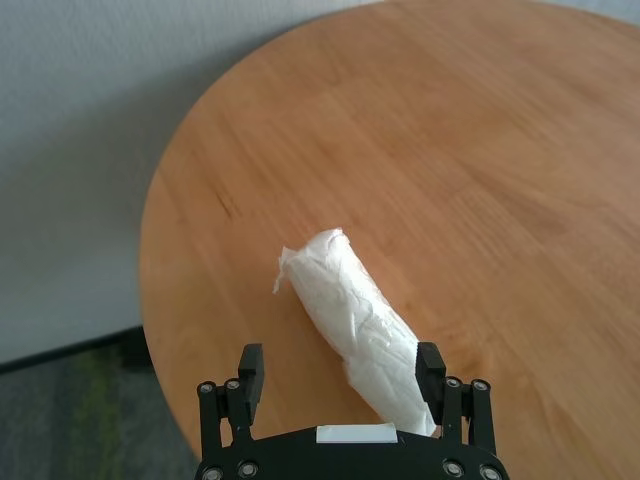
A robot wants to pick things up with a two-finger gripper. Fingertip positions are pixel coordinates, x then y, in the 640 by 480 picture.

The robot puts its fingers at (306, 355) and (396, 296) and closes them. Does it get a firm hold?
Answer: Yes

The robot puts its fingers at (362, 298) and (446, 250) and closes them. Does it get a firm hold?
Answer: No

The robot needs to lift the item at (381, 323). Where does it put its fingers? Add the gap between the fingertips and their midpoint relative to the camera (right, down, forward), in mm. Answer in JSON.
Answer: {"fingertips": [[305, 347], [392, 296]], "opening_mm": 66, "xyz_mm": [23, 50, 252]}

